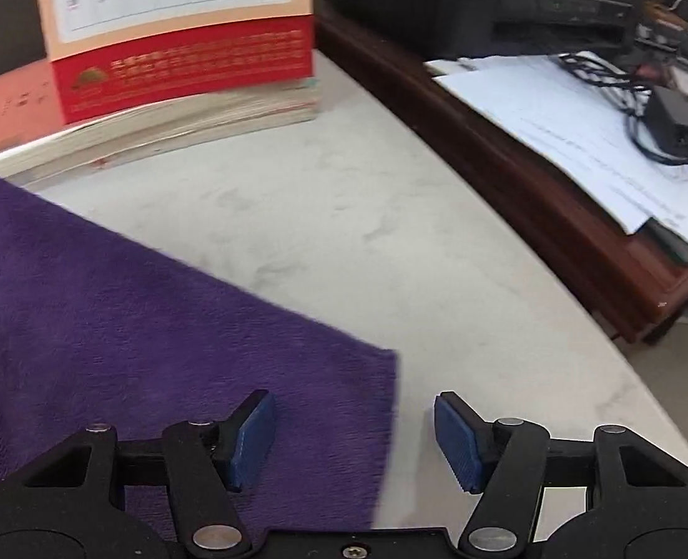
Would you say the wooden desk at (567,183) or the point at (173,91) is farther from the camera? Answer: wooden desk at (567,183)
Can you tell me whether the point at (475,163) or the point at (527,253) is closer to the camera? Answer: point at (527,253)
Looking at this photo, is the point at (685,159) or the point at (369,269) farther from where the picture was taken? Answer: point at (685,159)
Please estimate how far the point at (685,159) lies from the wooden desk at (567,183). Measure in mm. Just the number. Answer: 140
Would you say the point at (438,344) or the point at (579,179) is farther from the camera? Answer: point at (579,179)
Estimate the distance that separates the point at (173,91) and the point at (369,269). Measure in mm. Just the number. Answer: 165
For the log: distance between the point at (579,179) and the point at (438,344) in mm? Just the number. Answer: 197
